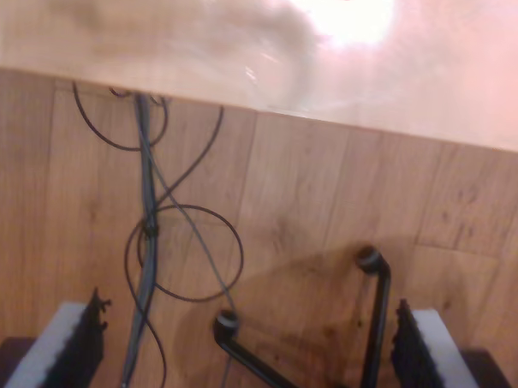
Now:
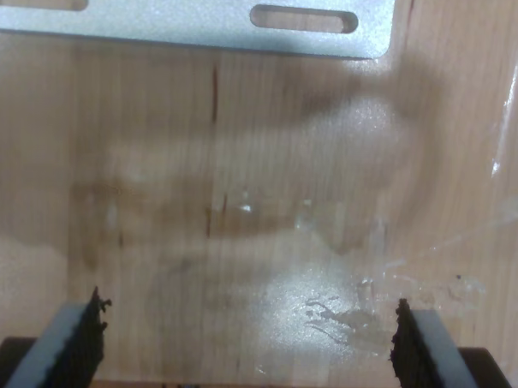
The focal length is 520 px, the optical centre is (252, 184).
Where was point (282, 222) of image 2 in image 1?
out of view
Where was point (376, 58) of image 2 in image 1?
out of view
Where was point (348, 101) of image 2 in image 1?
out of view
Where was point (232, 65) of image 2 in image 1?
out of view
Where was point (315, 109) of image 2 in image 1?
out of view
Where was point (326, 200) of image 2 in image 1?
out of view
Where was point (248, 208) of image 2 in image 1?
out of view
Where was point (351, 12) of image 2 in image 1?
out of view
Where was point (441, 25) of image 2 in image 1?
out of view
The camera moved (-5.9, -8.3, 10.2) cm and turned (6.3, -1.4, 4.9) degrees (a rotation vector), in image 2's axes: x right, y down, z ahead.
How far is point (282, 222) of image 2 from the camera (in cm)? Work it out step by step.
Match in image 1: out of view, so can't triangulate
Depth ≈ 17.0 cm
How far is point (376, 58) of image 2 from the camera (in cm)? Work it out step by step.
Match in image 1: out of view, so can't triangulate
Depth ≈ 16.1 cm
